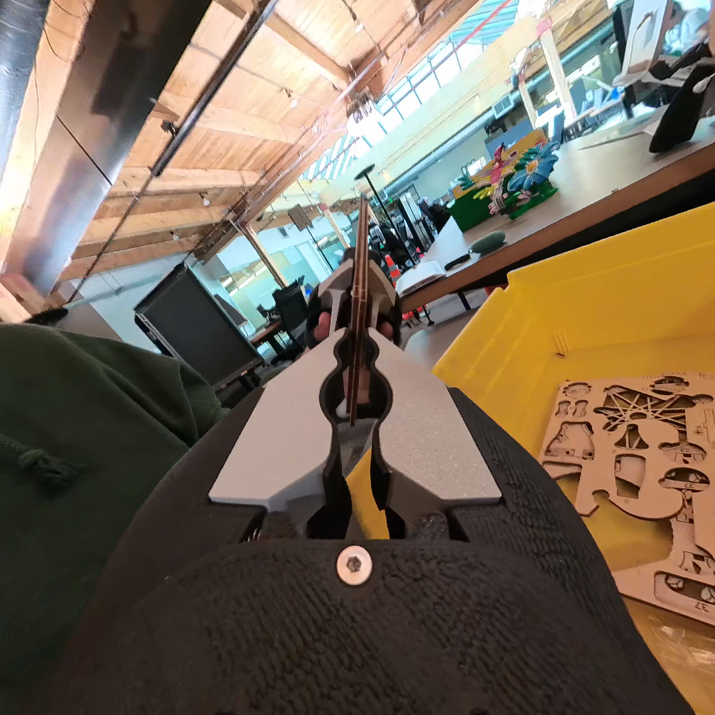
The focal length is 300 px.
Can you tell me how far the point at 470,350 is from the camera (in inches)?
9.89

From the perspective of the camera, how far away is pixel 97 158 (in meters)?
2.329

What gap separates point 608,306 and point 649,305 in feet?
0.087

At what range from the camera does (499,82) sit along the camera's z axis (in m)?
4.897

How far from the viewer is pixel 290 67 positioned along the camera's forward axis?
408.2 cm

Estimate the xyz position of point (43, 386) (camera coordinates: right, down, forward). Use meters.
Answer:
(-0.245, 0.022, 0.234)

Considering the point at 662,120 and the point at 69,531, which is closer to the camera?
the point at 69,531

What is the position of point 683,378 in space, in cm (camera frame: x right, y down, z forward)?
(22.9, 1.5, 21.0)

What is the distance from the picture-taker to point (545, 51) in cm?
453.9

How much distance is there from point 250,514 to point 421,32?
264.74 inches

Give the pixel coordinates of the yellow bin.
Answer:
(580, 309)

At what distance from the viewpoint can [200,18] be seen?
1.614 meters

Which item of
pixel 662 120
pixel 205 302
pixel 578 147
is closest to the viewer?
pixel 662 120

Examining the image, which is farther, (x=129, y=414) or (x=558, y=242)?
(x=558, y=242)

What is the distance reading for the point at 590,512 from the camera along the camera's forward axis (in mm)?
176

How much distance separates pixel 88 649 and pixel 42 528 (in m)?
0.216

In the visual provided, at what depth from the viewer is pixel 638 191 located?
1.409ft

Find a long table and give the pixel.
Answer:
(580,181)

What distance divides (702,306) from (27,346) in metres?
0.541
